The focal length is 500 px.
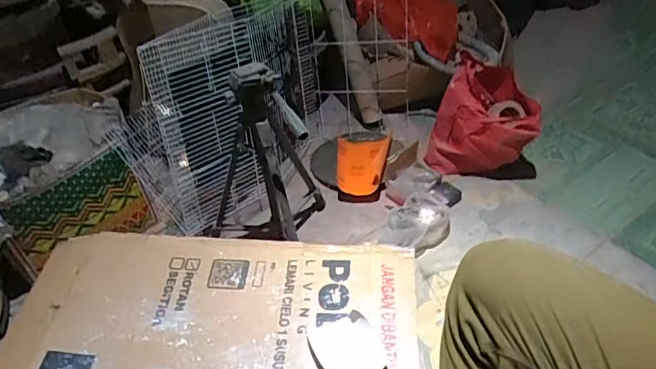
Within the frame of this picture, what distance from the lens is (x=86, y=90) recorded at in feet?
4.502

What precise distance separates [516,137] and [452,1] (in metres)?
0.659

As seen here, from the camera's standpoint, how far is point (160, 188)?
126.7cm

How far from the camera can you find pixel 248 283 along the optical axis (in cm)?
69.9

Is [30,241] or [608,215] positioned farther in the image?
[608,215]

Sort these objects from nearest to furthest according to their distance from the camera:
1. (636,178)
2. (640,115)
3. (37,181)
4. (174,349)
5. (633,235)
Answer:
(174,349), (37,181), (633,235), (636,178), (640,115)

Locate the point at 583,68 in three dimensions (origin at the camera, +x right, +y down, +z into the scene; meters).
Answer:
(0.883, -0.401, 1.747)

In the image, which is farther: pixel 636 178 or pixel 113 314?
pixel 636 178

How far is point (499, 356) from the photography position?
1.714 feet

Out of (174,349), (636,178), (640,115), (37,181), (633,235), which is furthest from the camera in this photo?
(640,115)

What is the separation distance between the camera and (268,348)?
63.2cm

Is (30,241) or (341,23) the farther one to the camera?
(341,23)

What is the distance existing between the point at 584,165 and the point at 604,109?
0.307 meters

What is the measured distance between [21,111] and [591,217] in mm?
1485

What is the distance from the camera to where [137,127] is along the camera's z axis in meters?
1.207

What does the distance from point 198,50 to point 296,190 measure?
0.445 m

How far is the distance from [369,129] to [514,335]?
1.147 meters

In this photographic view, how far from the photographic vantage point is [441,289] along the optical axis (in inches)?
46.83

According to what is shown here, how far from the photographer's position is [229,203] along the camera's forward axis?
129.3 cm

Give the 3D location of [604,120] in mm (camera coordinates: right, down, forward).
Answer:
(894, -205, 1633)

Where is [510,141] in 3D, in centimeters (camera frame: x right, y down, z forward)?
(48.4, -11.2, 133.7)

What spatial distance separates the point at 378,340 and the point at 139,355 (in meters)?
0.299

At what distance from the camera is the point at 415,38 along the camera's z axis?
1528 mm
